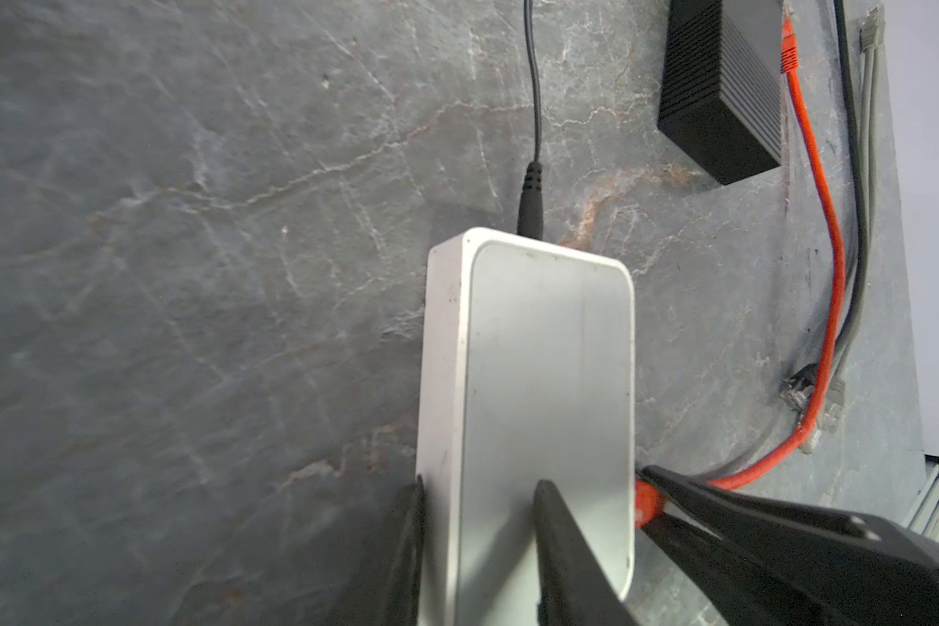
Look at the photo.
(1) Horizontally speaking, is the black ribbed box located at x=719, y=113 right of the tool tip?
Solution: Yes.
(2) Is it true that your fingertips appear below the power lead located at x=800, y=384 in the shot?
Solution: Yes.
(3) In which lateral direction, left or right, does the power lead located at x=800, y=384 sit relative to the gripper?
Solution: Right.
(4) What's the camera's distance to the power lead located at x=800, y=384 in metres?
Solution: Around 0.246 meters.
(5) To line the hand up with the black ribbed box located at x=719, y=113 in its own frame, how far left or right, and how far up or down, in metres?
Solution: 0.115 meters to the right, 0.087 meters up.
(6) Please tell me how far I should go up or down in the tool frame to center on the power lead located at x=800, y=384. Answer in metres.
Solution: 0.070 meters down.
